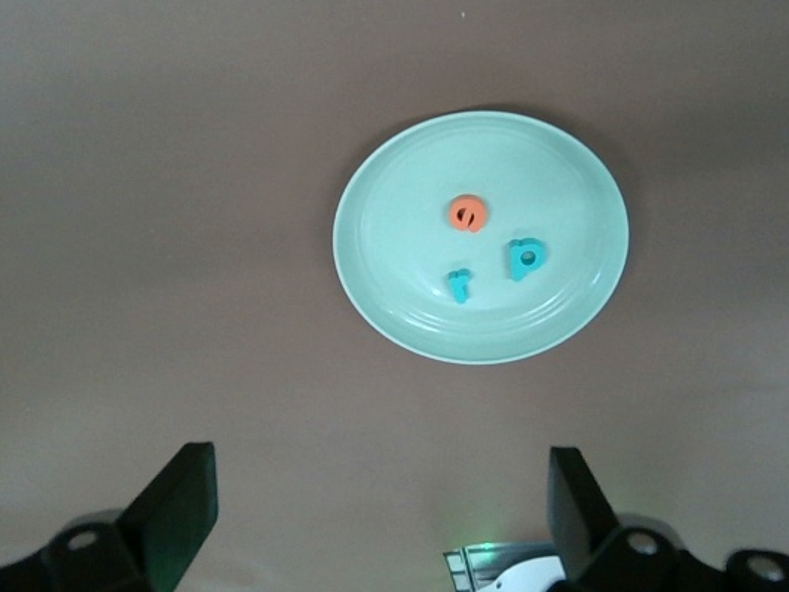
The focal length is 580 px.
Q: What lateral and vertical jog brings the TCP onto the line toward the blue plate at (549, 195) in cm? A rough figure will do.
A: 10 centimeters right, 7 centimeters up
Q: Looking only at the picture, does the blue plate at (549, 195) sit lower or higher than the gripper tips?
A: higher
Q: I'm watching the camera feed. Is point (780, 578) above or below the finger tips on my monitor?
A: below
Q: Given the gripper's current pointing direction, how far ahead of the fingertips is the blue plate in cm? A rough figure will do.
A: 23 centimeters
